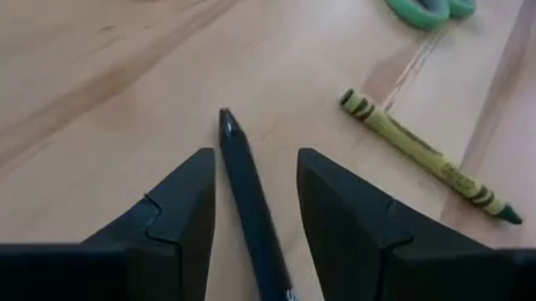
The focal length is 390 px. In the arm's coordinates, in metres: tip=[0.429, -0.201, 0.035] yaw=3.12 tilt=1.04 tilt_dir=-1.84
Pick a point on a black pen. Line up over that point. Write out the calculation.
Black pen: pixel (252, 207)
Going straight down, the gripper lands at: (220, 208)
Offset right in the image ≈ 0.009 m
Offset up in the image ≈ 0.000 m
Image right, in the arm's axes = (cos(yaw), sin(yaw)) = (cos(3.12), sin(3.12)) = (-1.000, 0.022)
Image up, in the arm's axes = (-sin(yaw), cos(yaw)) = (-0.022, -1.000)
Move = offset right * image right + offset up * image up = 0.009 * (-1.000, 0.022) + 0.000 * (-0.022, -1.000) = (-0.009, 0.000) m
Goal = tip + move = (0.429, -0.201) + (-0.009, 0.000) = (0.420, -0.201) m
Distance to move = sqrt((-0.009)^2 + 0.000^2) = 0.009 m
Lined up to begin with (within 0.02 m)? 0.009 < 0.02, so yes
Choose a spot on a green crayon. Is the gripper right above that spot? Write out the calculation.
Green crayon: pixel (425, 155)
Going straight down, the gripper lands at: (220, 208)
Offset right in the image ≈ 0.093 m
Offset up in the image ≈ 0.034 m
Image right, in the arm's axes = (cos(yaw), sin(yaw)) = (cos(3.12), sin(3.12)) = (-1.000, 0.022)
Image up, in the arm's axes = (-sin(yaw), cos(yaw)) = (-0.022, -1.000)
Move = offset right * image right + offset up * image up = 0.093 * (-1.000, 0.022) + 0.034 * (-0.022, -1.000) = (-0.094, -0.032) m
Goal = tip + move = (0.429, -0.201) + (-0.094, -0.032) = (0.335, -0.233) m
Distance to move = sqrt((-0.094)^2 + (-0.032)^2) = 0.099 m
Lined up (within 0.02 m)? 0.099 >= 0.02, so no
